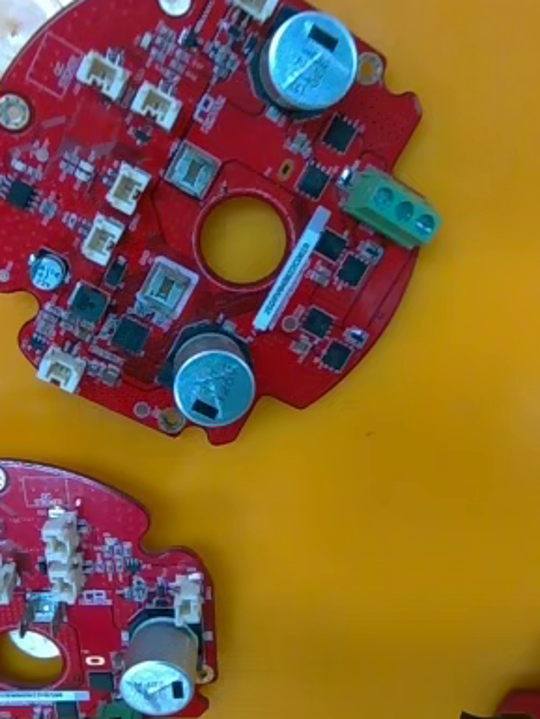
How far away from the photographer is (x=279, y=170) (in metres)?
0.152

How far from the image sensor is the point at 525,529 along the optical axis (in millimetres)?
178

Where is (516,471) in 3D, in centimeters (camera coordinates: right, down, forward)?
(6.0, 2.7, 17.4)

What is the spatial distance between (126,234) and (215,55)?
39mm

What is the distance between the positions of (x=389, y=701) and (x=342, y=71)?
6.02 inches

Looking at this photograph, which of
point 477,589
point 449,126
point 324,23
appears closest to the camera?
point 324,23

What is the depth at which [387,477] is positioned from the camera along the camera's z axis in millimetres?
174

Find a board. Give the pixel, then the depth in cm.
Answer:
(28, 619), 16.6 cm

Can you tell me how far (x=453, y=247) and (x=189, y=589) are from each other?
9.6 cm

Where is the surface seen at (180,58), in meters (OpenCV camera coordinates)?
(-0.017, -0.057, 0.143)

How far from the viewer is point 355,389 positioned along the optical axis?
169mm

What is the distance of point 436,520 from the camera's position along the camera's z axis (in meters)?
0.177

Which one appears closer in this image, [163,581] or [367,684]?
[163,581]

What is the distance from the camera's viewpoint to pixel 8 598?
160 millimetres

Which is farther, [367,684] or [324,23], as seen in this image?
[367,684]

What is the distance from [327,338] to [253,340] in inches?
0.66

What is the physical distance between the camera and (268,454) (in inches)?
6.78

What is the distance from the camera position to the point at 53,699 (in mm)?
178
